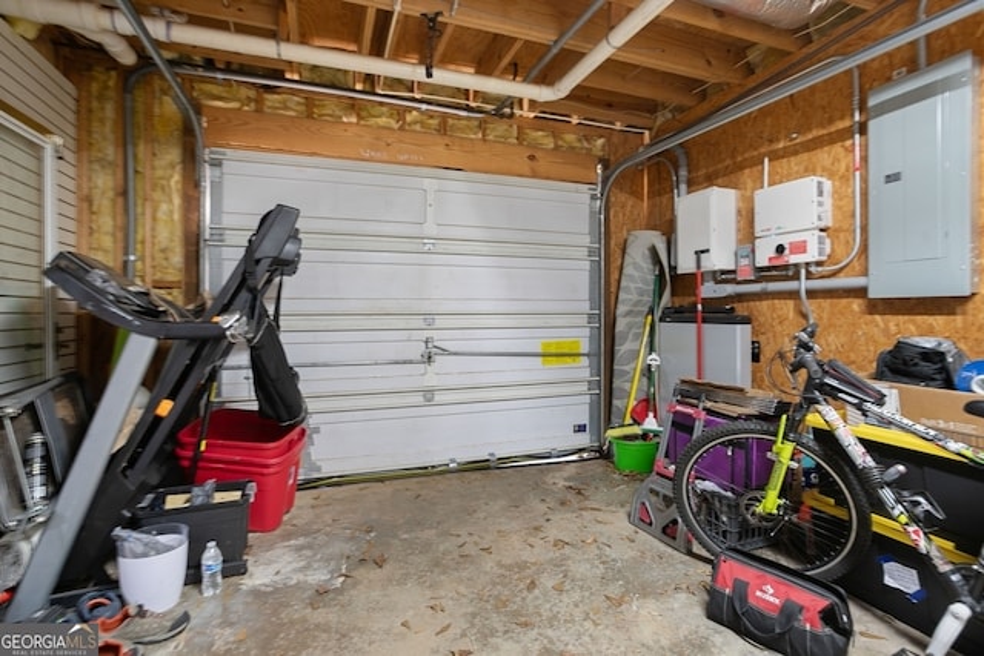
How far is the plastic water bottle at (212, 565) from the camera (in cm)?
210.5
